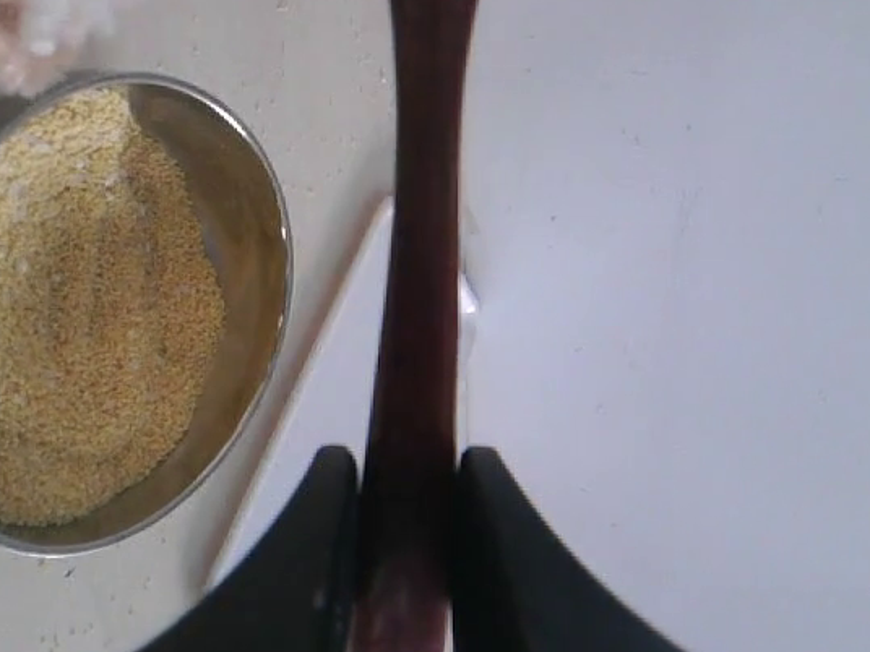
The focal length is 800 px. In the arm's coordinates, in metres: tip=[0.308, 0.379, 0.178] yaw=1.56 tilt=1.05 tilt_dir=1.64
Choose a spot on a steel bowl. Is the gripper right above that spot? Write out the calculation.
Steel bowl: pixel (258, 244)
Where the gripper would land: left of the image
Offset right in the image: about 0.122 m
Offset up in the image: about -0.001 m
Image right, in the arm's axes = (cos(yaw), sin(yaw)) = (cos(1.56), sin(1.56)) = (0.011, 1.000)
Image up, in the arm's axes = (-sin(yaw), cos(yaw)) = (-1.000, 0.011)
Move = offset right * image right + offset up * image up = 0.122 * (0.011, 1.000) + (-0.001) * (-1.000, 0.011) = (0.002, 0.122) m
Goal = tip + move = (0.308, 0.379) + (0.002, 0.122) = (0.310, 0.501) m
Length of the move = sqrt(0.002^2 + 0.122^2) = 0.122 m
Lined up (within 0.02 m)? 0.122 >= 0.02, so no
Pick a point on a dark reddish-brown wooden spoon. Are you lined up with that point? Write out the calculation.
Dark reddish-brown wooden spoon: pixel (422, 244)
Where the gripper would land: left of the image
Offset right in the image: about -0.001 m
Offset up in the image: about 0.040 m
Image right, in the arm's axes = (cos(yaw), sin(yaw)) = (cos(1.56), sin(1.56)) = (0.011, 1.000)
Image up, in the arm's axes = (-sin(yaw), cos(yaw)) = (-1.000, 0.011)
Move = offset right * image right + offset up * image up = -0.001 * (0.011, 1.000) + 0.040 * (-1.000, 0.011) = (-0.040, -0.001) m
Goal = tip + move = (0.308, 0.379) + (-0.040, -0.001) = (0.268, 0.378) m
Length of the move = sqrt((-0.040)^2 + (-0.001)^2) = 0.040 m
Lined up (within 0.02 m)? 0.040 >= 0.02, so no
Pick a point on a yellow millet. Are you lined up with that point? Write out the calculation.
Yellow millet: pixel (64, 308)
Where the gripper would land: left of the image
Offset right in the image: about 0.061 m
Offset up in the image: about -0.012 m
Image right, in the arm's axes = (cos(yaw), sin(yaw)) = (cos(1.56), sin(1.56)) = (0.011, 1.000)
Image up, in the arm's axes = (-sin(yaw), cos(yaw)) = (-1.000, 0.011)
Move = offset right * image right + offset up * image up = 0.061 * (0.011, 1.000) + (-0.012) * (-1.000, 0.011) = (0.013, 0.061) m
Goal = tip + move = (0.308, 0.379) + (0.013, 0.061) = (0.321, 0.440) m
Length of the move = sqrt(0.013^2 + 0.061^2) = 0.062 m
Lined up (within 0.02 m)? 0.062 >= 0.02, so no
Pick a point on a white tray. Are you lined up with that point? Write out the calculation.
White tray: pixel (674, 261)
Where the gripper would land: left of the image
Offset right in the image: about 0.407 m
Offset up in the image: about -0.053 m
Image right, in the arm's axes = (cos(yaw), sin(yaw)) = (cos(1.56), sin(1.56)) = (0.011, 1.000)
Image up, in the arm's axes = (-sin(yaw), cos(yaw)) = (-1.000, 0.011)
Move = offset right * image right + offset up * image up = 0.407 * (0.011, 1.000) + (-0.053) * (-1.000, 0.011) = (0.057, 0.406) m
Goal = tip + move = (0.308, 0.379) + (0.057, 0.406) = (0.365, 0.785) m
Length of the move = sqrt(0.057^2 + 0.406^2) = 0.410 m
Lined up (within 0.02 m)? 0.410 >= 0.02, so no
